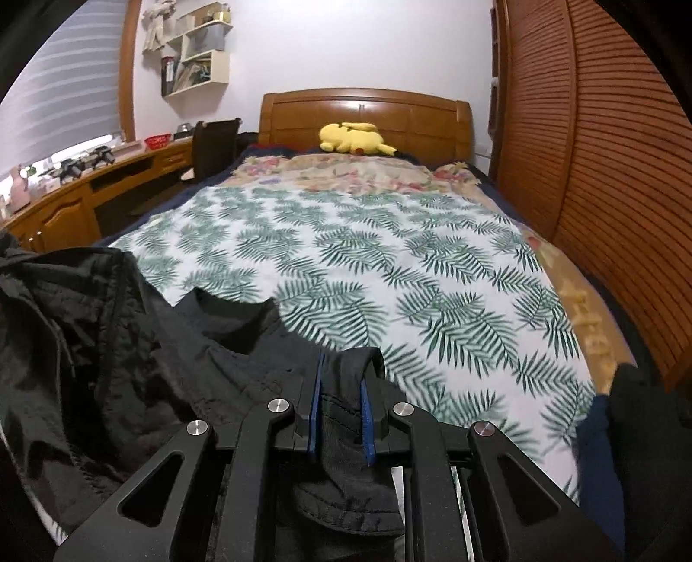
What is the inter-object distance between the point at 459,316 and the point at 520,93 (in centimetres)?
127.8

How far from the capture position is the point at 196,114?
168.1cm

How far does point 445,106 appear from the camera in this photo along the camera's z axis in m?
1.360

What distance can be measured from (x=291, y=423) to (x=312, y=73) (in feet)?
6.769

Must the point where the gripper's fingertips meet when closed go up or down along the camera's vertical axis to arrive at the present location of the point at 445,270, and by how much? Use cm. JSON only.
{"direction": "up", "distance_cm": 6.7}

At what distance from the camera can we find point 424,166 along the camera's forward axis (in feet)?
4.499

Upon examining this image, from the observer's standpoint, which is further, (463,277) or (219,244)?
(219,244)

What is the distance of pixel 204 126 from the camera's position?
3.347 feet

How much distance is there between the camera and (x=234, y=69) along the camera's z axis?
143.8cm

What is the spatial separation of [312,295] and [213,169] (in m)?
1.275

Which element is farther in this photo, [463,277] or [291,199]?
[291,199]

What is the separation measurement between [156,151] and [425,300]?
5.725 feet

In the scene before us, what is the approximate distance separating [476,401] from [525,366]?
10.0 cm

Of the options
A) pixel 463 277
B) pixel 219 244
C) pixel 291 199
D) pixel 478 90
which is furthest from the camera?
pixel 478 90

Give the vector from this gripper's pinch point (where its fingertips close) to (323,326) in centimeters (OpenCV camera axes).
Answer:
(-2.3, 2.0, 25.4)

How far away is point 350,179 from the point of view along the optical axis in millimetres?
1178

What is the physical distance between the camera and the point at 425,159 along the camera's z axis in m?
1.504

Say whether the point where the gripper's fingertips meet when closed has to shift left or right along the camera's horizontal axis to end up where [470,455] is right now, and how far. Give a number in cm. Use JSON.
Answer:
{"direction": "right", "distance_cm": 3.7}

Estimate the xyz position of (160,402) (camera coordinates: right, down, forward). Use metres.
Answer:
(-0.143, 0.093, 0.164)

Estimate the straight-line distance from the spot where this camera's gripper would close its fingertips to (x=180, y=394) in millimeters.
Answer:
140

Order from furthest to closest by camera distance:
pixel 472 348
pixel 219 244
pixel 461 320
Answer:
pixel 219 244 > pixel 461 320 > pixel 472 348

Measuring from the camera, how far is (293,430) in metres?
0.073

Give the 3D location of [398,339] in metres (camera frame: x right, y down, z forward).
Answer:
(0.082, 0.072, 0.353)

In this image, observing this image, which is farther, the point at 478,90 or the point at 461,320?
the point at 478,90

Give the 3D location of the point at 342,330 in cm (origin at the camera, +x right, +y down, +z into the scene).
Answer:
(0.6, 6.2, 37.3)

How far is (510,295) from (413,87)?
1.691m

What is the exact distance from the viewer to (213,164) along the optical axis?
1266 mm
